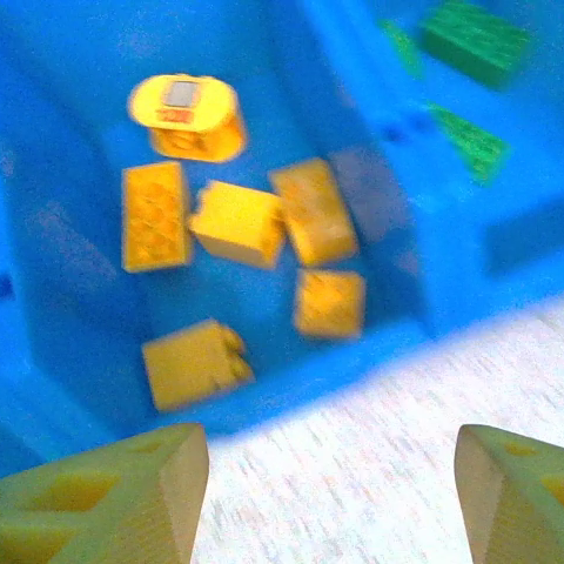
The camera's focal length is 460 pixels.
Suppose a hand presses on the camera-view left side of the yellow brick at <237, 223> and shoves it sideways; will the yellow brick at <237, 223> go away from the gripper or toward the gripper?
toward the gripper
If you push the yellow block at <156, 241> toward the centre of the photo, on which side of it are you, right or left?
left
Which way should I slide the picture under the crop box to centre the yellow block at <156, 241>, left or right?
right
